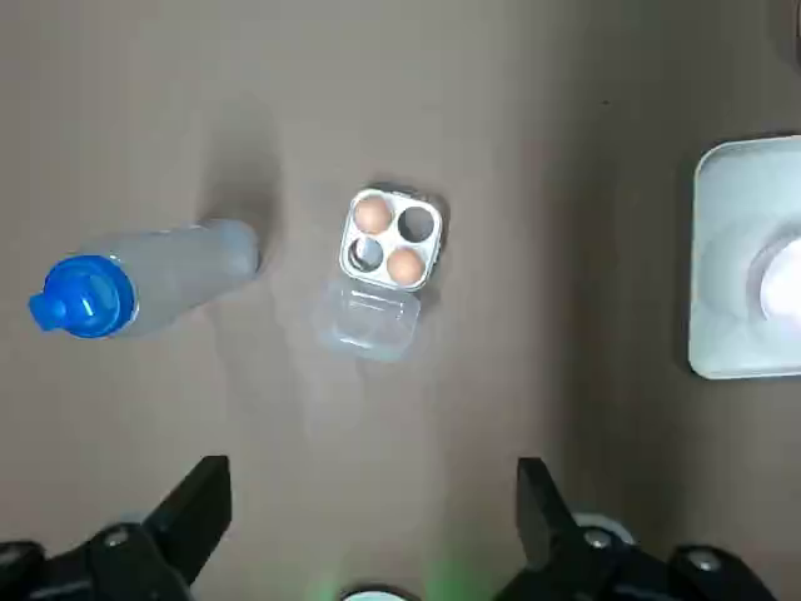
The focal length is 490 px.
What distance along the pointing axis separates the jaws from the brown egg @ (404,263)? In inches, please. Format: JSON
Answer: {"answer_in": 15.5}
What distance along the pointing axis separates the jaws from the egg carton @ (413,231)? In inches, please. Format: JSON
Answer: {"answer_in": 16.5}
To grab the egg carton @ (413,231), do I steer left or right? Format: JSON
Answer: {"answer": "right"}
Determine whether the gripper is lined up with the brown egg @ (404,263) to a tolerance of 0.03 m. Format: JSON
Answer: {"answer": false}
